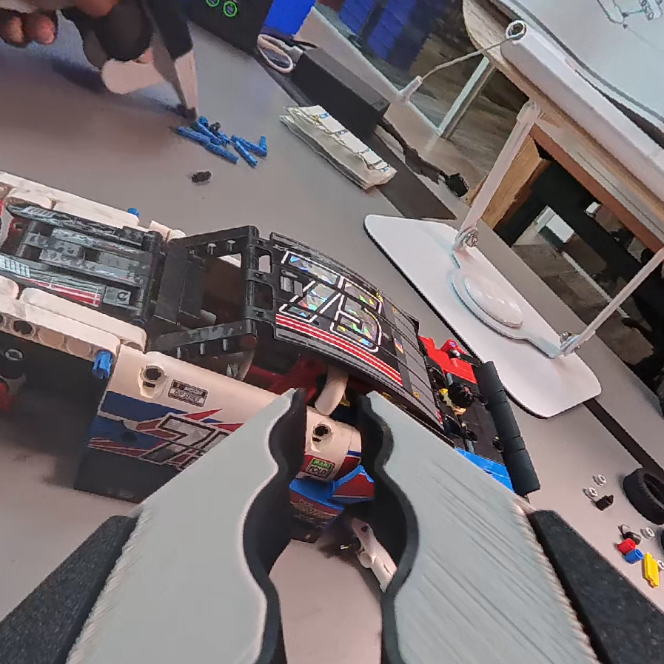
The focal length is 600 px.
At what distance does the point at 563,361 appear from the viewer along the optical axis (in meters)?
0.534

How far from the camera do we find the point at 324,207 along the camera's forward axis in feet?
1.645

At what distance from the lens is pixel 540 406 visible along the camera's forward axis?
17.42 inches

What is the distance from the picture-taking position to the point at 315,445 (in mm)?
220

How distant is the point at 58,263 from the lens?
212 millimetres

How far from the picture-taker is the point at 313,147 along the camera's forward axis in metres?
0.589

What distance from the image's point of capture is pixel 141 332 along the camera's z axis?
20.6 cm

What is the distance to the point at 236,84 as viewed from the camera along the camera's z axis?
23.51 inches

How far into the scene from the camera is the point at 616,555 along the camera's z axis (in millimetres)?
351
